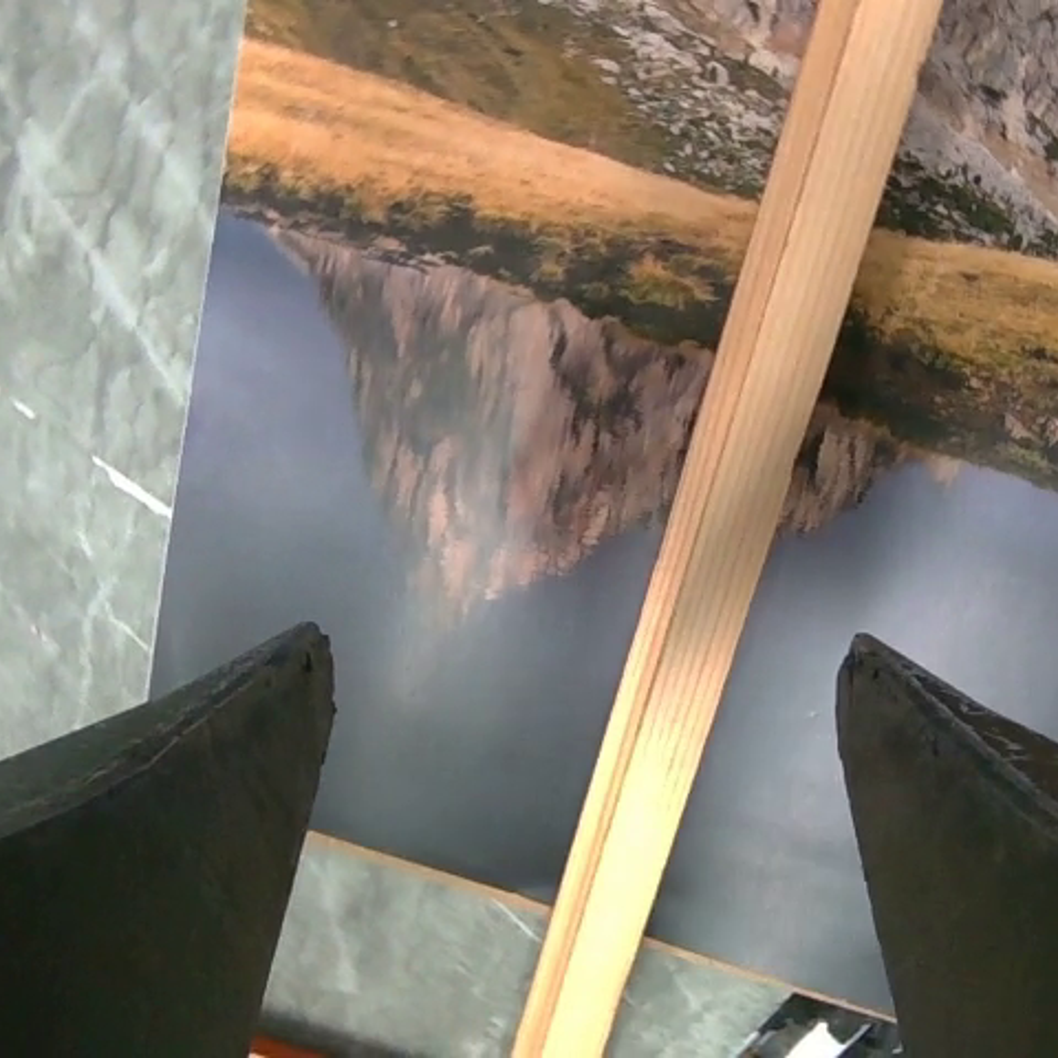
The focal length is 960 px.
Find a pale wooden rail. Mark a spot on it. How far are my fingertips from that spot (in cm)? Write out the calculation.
Where the fingertips would meet: pixel (584, 646), depth ≈ 14.9 cm
Pale wooden rail: pixel (869, 42), depth ≈ 16.6 cm
Ahead = object depth − fingertip depth = 16.6 − 14.9 = 1.7 cm
Right of the fingertips ≈ 4.9 cm
Down from the fingertips ≈ -10.4 cm
Distance = √(ahead² + right² + down²) = √(1.7² + 4.9² + (-10.4)²) = 11.6 cm
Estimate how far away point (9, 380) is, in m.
0.224
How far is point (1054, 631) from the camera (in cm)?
20.2
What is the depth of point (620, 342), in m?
0.200
